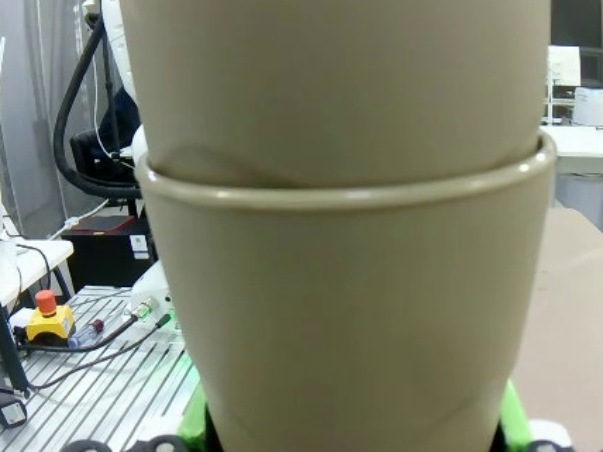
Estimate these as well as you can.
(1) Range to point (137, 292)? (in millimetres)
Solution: 913 millimetres
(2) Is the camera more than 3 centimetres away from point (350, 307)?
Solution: yes
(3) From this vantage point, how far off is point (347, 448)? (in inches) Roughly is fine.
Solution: 3 inches
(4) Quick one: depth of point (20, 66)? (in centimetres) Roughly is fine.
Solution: 320 centimetres
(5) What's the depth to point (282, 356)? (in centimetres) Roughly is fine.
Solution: 7 centimetres
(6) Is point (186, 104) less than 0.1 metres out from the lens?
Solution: yes
